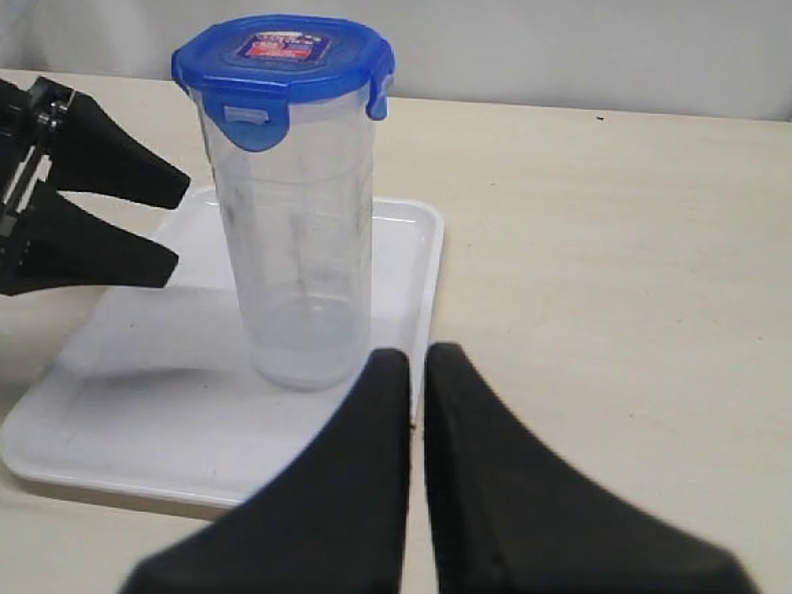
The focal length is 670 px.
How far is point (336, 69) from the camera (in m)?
0.266
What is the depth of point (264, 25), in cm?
30.9
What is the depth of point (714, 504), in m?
0.312
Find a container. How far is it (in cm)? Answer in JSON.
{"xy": [288, 89], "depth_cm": 25.3}
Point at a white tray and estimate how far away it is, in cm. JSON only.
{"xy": [148, 408], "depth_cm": 35.6}
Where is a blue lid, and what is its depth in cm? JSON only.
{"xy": [261, 65], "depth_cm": 26.6}
